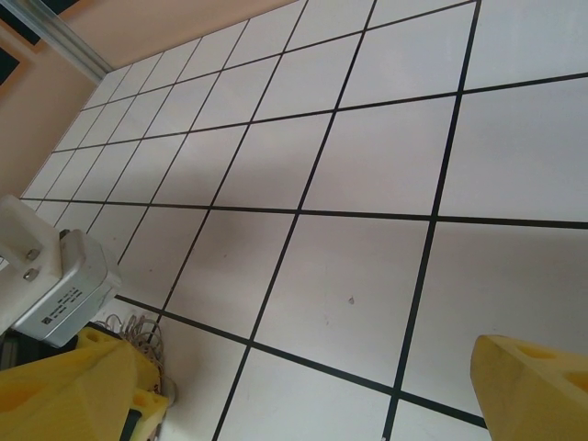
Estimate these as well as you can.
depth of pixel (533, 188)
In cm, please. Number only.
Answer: 19.5
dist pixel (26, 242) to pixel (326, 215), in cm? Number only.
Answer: 17.6
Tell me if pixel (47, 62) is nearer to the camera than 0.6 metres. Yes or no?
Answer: no
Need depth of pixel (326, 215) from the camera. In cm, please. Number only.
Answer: 26.0
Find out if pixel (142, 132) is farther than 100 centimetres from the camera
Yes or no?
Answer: no
